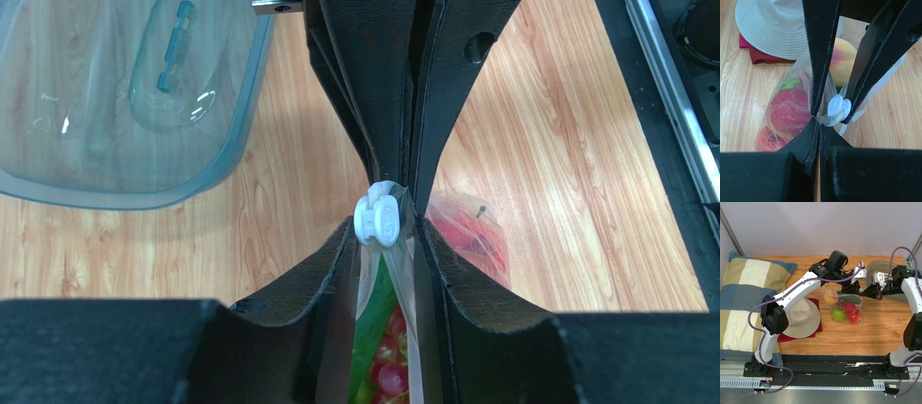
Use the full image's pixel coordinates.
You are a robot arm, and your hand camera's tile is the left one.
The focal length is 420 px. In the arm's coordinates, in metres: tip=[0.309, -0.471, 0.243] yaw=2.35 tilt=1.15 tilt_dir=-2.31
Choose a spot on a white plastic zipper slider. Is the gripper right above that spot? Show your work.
White plastic zipper slider: at (376, 220)
Going straight down, the gripper lands at: (388, 231)
Error right in the picture ≈ -0.001 m
Error up in the picture ≈ -0.001 m
Picture right, in the arm's axes = (cos(yaw), sin(yaw)) = (cos(2.35), sin(2.35)) = (-0.703, 0.711)
Picture up, in the arm's axes = (-sin(yaw), cos(yaw)) = (-0.711, -0.703)
Move = error right * picture right + error up * picture up = -0.001 * (-0.703, 0.711) + (-0.001) * (-0.711, -0.703) = (0.001, 0.000) m
Target = tip + move = (0.309, -0.471) + (0.001, 0.000) = (0.310, -0.471) m
Length of the move = sqrt(0.001^2 + 0.000^2) = 0.001 m
Lined up (within 0.02 m)? 0.001 < 0.02, so yes
